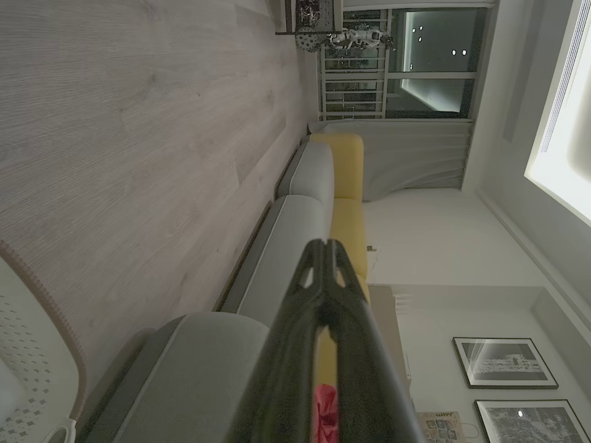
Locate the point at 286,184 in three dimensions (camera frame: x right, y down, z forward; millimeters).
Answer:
(-61, -258, 2068)

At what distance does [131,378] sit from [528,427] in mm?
2327

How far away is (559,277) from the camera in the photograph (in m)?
2.418

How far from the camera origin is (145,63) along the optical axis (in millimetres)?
769

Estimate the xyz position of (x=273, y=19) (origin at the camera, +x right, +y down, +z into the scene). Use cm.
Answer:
(-15.0, -135.5, 197.0)

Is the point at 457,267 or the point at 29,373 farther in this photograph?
the point at 457,267

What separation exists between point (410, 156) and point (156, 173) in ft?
11.401

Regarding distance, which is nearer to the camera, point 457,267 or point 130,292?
point 130,292

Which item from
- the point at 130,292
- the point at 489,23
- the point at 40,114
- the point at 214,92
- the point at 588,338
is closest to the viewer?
the point at 40,114

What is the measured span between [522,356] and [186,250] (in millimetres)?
2578

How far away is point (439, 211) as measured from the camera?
349.3 centimetres

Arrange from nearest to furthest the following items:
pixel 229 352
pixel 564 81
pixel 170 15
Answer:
pixel 229 352 < pixel 170 15 < pixel 564 81

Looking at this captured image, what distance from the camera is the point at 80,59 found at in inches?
23.17

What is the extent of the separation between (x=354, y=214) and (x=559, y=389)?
81.63 inches

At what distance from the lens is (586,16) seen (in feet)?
7.320

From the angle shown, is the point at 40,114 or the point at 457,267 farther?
the point at 457,267

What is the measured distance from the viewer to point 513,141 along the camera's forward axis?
3.292 m

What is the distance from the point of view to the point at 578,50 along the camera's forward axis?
235.8cm

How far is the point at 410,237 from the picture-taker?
9.974 feet

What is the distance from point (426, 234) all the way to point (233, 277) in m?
2.395

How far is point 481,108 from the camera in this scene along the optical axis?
133.83 inches

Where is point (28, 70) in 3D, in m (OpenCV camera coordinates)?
(-0.423, -0.239, 0.493)

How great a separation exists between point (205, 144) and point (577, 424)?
2.740 meters
